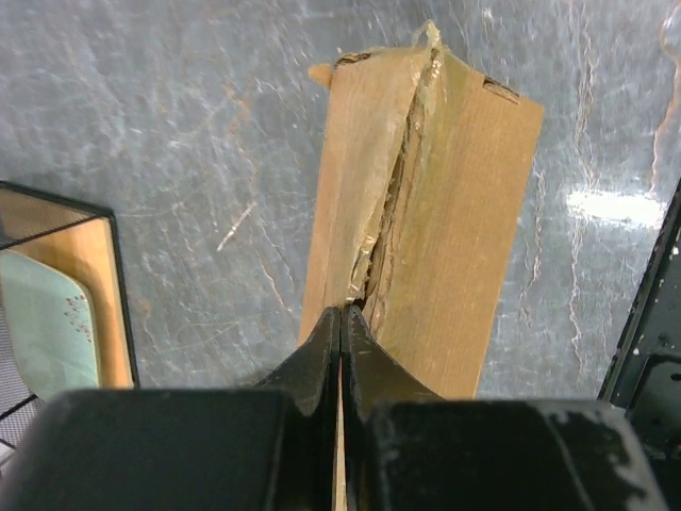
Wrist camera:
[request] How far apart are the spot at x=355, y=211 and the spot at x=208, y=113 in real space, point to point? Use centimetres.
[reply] 25.2 cm
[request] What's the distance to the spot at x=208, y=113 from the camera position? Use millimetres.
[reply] 339 mm
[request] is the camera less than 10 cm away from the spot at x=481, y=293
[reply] no
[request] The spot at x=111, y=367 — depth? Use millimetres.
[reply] 497 mm
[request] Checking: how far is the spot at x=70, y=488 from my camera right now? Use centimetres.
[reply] 3.0 cm
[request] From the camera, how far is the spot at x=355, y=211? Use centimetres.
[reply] 14.1 cm
